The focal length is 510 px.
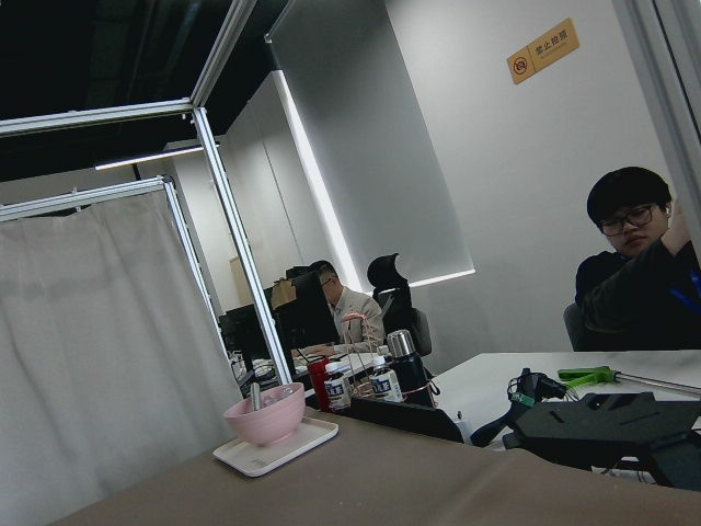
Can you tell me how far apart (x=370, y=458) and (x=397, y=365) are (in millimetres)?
354

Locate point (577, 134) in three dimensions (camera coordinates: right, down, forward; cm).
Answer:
(127.9, -72.0, 286.7)

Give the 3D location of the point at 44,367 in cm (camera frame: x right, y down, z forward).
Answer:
(-107.8, 37.3, 177.2)

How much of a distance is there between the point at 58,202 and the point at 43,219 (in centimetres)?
8.4

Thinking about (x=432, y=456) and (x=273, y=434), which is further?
(x=273, y=434)

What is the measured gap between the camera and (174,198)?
213.9 centimetres

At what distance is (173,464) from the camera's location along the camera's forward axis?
75.45 inches

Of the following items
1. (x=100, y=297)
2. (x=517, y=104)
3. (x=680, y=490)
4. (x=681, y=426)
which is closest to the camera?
(x=680, y=490)

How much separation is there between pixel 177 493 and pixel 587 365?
104.4 centimetres

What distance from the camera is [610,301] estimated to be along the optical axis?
1.31 metres

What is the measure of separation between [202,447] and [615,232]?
5.440ft

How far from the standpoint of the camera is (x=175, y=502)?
1.02 m

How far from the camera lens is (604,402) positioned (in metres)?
0.76

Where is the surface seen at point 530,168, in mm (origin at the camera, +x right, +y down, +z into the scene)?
(1122, -585, 3180)

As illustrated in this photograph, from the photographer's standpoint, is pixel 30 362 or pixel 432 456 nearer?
pixel 432 456

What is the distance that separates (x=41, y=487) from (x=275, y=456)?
111.8 cm

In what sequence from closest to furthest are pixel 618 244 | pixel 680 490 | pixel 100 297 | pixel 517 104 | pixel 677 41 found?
pixel 677 41 < pixel 680 490 < pixel 618 244 < pixel 100 297 < pixel 517 104

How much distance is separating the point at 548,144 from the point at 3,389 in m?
2.93

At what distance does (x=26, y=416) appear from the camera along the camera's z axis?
171.9 centimetres

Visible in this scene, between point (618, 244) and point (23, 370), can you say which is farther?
point (23, 370)

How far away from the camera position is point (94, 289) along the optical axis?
1918 millimetres

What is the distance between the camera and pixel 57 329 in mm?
1828

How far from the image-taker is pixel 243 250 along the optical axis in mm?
1498
